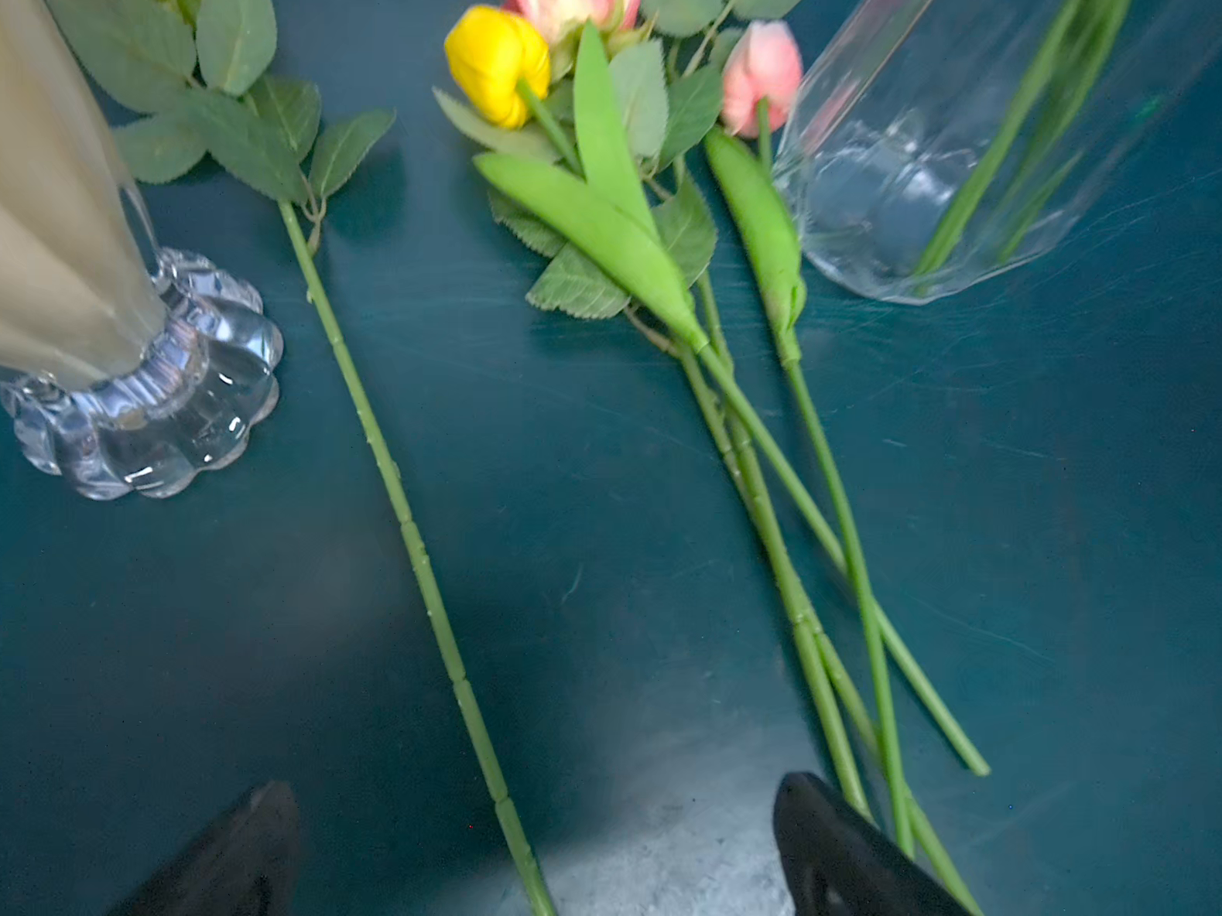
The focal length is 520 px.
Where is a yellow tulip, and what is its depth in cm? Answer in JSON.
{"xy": [493, 47], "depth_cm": 19.1}
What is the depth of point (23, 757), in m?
0.15
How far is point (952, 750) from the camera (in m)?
0.17
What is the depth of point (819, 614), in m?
0.18
